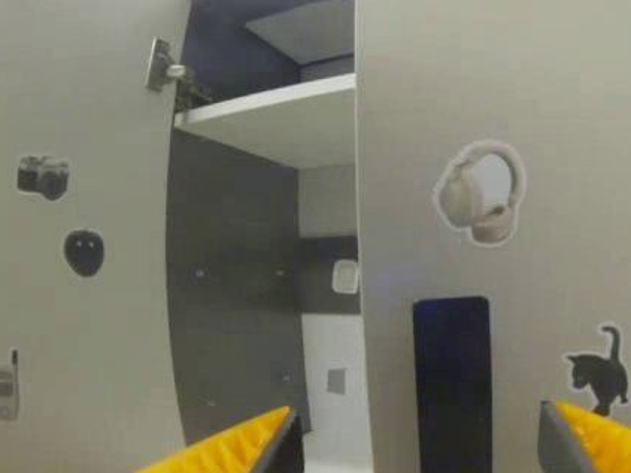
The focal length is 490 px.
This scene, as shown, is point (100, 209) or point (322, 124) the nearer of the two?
point (100, 209)

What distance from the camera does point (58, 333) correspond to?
33.0 cm

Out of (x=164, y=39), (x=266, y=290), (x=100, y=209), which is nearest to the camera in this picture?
(x=100, y=209)

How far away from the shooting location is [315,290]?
67.1 cm

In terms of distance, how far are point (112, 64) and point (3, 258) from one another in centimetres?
21.0

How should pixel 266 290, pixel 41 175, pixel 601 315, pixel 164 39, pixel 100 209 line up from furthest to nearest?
1. pixel 266 290
2. pixel 164 39
3. pixel 100 209
4. pixel 41 175
5. pixel 601 315

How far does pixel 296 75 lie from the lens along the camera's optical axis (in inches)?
26.57

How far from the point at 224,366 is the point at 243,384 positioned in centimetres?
4.6

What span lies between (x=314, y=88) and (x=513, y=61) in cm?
22.2

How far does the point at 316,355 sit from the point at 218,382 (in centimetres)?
20.2

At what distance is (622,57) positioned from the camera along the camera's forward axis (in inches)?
8.44

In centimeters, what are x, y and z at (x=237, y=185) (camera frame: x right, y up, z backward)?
(-9.3, 6.6, -56.2)

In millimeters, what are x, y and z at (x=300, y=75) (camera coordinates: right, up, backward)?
(-30, 271, -684)

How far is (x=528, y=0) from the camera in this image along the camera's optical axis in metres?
0.219

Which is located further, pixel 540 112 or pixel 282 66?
pixel 282 66

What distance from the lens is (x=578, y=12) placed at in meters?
0.217

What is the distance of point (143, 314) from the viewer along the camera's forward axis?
1.364 ft

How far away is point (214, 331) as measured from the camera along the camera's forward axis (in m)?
0.502

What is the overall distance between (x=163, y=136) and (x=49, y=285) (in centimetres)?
19.6

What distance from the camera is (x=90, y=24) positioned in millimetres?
350

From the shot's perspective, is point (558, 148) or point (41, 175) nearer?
point (558, 148)

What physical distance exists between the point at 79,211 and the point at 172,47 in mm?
215

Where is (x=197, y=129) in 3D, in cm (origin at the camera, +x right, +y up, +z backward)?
(-12.9, 12.6, -49.2)
